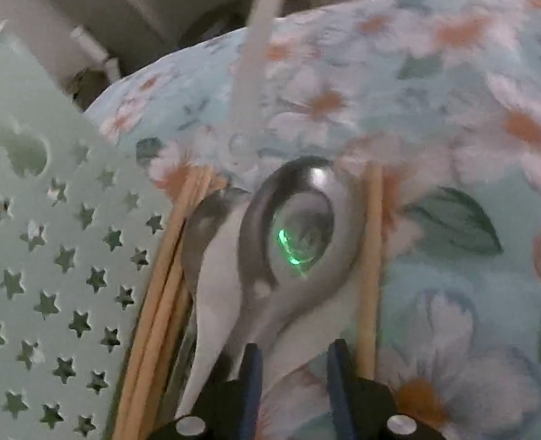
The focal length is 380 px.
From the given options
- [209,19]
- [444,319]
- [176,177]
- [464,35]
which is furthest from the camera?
[209,19]

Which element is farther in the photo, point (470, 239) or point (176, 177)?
point (176, 177)

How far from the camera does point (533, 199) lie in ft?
0.339

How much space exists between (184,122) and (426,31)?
0.155 meters

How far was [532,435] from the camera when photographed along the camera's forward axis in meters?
0.069

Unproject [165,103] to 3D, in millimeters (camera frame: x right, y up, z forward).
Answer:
(-77, 87, 261)

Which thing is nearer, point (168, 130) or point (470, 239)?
point (470, 239)

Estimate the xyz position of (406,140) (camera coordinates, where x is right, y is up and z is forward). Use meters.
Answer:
(0.054, 0.033, 0.141)

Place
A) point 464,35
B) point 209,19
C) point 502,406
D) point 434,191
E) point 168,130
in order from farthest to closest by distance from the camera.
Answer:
point 209,19, point 168,130, point 464,35, point 434,191, point 502,406

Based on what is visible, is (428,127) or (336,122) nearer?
(428,127)

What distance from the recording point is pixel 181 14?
172.5cm

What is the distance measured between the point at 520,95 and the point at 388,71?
0.065m

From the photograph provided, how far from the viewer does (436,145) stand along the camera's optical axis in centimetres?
13.2

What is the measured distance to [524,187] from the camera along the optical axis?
0.107m

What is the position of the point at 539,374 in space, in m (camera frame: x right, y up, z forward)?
(0.075, -0.041, 0.077)

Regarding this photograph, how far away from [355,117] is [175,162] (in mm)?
106

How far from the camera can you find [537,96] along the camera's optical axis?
120 mm

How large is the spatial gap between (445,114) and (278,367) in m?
0.118

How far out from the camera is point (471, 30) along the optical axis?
155 millimetres

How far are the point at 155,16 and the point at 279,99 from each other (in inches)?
71.81

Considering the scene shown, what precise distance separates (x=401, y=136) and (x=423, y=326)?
7.8 cm

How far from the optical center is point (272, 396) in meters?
0.120

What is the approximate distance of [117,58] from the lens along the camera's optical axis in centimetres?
188.7
